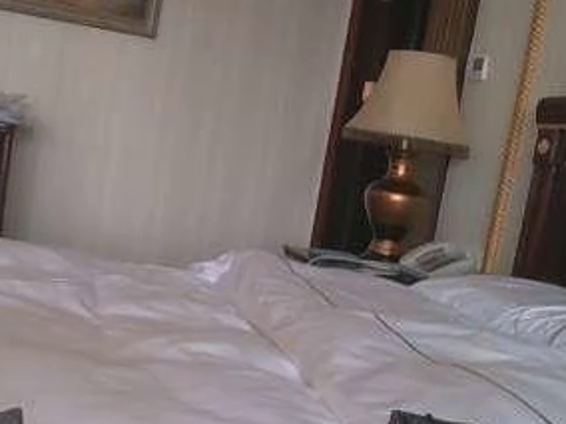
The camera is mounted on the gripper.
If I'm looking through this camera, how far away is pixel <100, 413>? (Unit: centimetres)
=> Approx. 81.0 centimetres
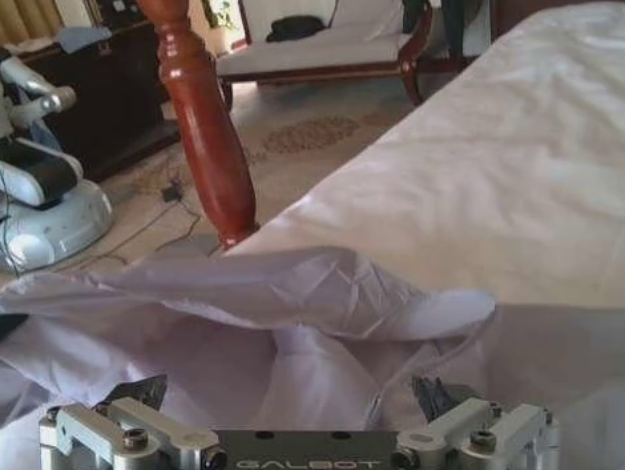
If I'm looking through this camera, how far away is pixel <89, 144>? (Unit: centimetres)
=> Approx. 321.2 centimetres
